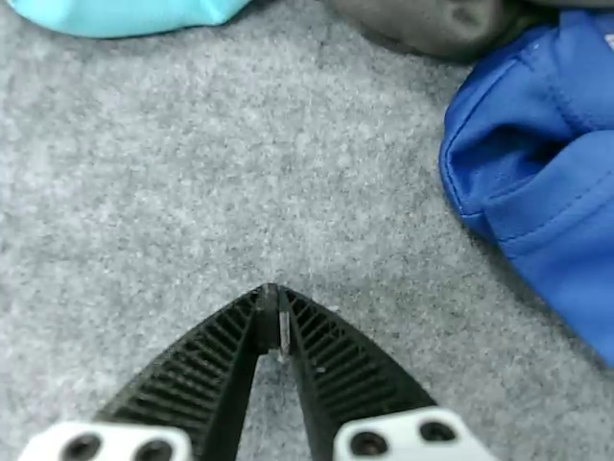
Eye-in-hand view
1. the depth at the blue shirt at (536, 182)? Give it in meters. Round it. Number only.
0.11
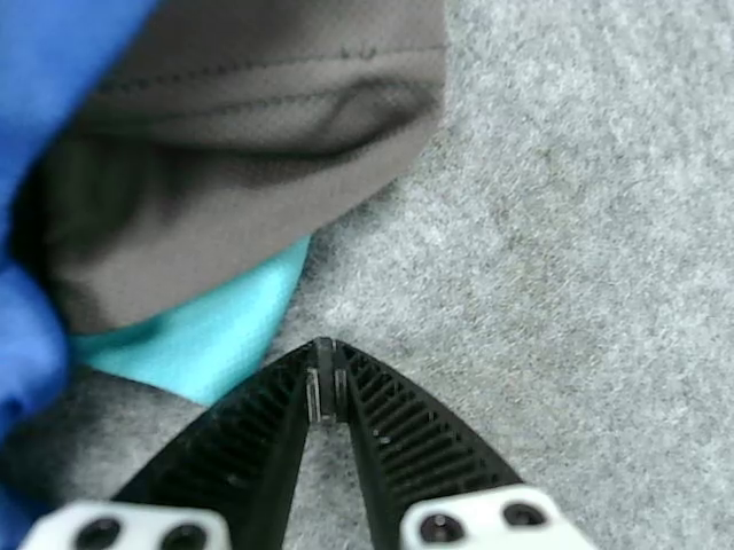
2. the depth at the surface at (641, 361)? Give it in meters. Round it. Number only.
0.15
